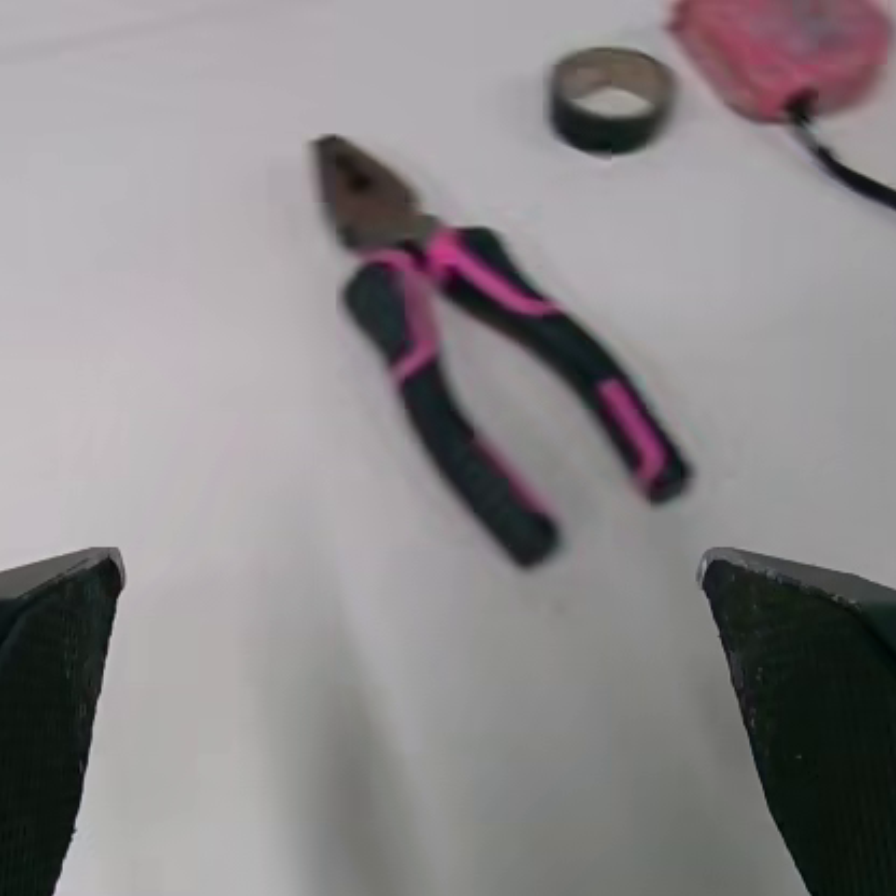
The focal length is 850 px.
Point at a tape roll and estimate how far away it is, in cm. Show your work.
Pixel: (597, 70)
Edge pixels: (550, 101), (673, 101)
Size in the image = 673 - 550 = 123 px
True size ≈ 4.1 cm
Distance from the camera = focal length * true size / size in the image = 850 * 4.1 / 123 = 28.3 cm
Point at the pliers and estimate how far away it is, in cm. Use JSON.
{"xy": [410, 253], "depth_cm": 23.3}
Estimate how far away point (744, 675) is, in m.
0.094
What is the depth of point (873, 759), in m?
0.070
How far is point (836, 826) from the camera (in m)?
0.075
